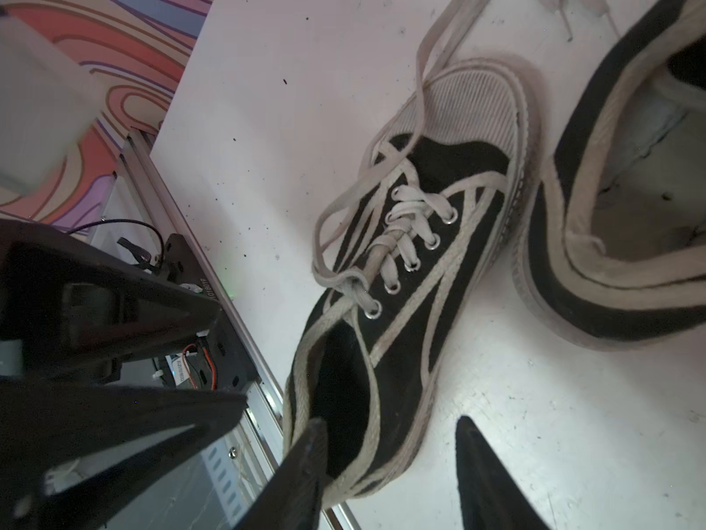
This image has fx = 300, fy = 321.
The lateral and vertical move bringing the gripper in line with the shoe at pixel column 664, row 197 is 5 inches to the right and 2 inches up.
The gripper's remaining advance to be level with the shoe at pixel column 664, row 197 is 3 inches.
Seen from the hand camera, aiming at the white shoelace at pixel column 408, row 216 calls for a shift up.
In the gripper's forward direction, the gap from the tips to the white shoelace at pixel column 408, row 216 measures 4 inches.
